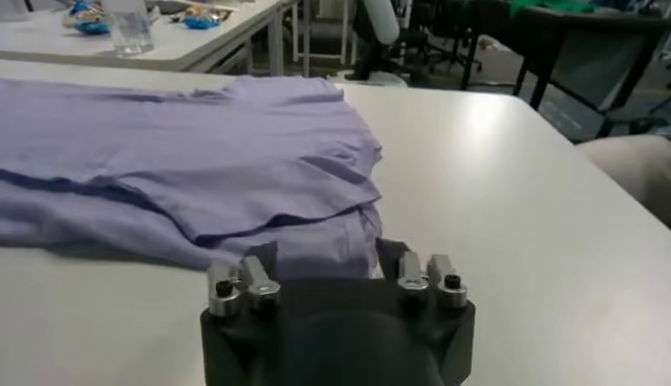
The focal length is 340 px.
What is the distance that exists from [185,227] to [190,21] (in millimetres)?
824

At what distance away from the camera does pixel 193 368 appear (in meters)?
0.165

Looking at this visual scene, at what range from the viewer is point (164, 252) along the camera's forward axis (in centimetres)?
22.6

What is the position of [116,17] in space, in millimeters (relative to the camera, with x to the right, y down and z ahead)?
(-385, -306, 589)

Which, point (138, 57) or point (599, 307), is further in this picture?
point (138, 57)

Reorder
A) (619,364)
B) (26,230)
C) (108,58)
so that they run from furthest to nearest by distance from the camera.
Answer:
(108,58), (26,230), (619,364)

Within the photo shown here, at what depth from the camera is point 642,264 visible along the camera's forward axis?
0.754ft

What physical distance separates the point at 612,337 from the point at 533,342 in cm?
4.5

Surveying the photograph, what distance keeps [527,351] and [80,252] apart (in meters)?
0.286

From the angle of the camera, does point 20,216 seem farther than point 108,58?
No

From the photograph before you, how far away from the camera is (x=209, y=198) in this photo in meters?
0.267

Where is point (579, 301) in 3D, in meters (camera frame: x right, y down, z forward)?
(0.144, 0.064, 0.204)

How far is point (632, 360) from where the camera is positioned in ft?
0.569

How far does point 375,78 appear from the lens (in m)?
2.235

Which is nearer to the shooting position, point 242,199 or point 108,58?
point 242,199

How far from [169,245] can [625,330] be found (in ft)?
0.906

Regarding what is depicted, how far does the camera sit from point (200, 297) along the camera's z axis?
205 mm

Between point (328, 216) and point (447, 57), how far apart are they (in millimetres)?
3695

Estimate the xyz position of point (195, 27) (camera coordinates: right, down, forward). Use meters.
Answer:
(-0.365, -0.422, 0.866)

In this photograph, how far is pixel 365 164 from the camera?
0.334 m

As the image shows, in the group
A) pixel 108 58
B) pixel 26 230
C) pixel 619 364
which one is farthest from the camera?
pixel 108 58

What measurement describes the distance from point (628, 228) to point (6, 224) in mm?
458

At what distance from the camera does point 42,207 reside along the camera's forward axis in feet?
0.802
